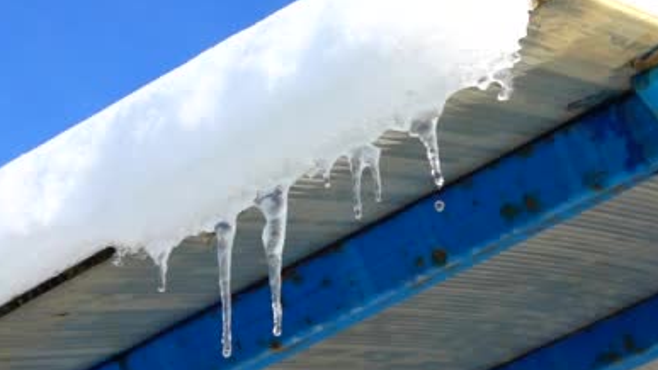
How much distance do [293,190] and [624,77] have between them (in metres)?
0.93

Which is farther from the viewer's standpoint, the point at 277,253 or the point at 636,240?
the point at 636,240

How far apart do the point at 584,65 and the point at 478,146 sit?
457mm

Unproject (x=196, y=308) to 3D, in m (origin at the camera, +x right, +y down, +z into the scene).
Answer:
(-0.44, 0.41, 3.54)

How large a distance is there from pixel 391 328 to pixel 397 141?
1.44 metres

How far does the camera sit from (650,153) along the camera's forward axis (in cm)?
292

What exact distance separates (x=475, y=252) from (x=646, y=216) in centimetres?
83

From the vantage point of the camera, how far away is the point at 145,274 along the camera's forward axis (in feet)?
10.1

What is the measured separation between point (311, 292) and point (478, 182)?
0.65m

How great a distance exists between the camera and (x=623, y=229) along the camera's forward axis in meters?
3.72

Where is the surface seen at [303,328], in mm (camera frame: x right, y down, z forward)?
(-82, 462, 3417)

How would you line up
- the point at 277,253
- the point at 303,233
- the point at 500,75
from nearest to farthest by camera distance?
the point at 500,75
the point at 277,253
the point at 303,233

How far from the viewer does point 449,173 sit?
125 inches

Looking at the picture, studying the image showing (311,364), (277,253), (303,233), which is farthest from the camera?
(311,364)

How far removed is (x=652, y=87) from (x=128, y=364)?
2.01 meters

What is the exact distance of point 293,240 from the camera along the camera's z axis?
3.30 m

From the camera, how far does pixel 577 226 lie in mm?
3623

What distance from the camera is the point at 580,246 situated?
3766mm

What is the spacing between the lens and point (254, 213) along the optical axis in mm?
3008

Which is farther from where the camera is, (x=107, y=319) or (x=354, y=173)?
(x=107, y=319)

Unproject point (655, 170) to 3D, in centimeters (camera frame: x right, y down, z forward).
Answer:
(90, -4, 294)

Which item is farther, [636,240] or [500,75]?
[636,240]

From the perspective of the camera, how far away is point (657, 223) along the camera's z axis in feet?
12.2
